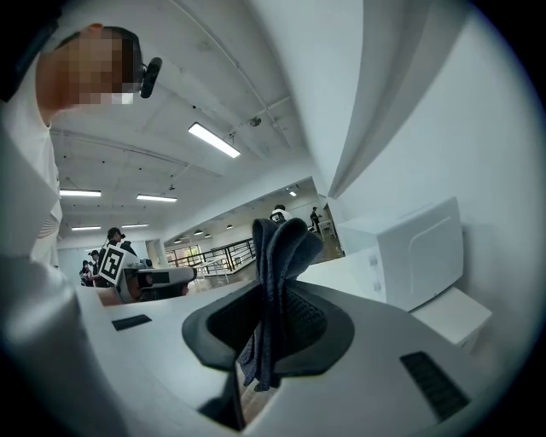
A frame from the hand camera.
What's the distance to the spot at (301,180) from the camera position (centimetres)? Around 339.2cm
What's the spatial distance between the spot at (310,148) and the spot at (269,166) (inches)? Around 59.4in
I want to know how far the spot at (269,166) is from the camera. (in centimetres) Around 367.7cm
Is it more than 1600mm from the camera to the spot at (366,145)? No
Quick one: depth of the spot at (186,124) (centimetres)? Around 194.5cm
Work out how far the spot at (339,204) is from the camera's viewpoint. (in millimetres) Around 2689mm
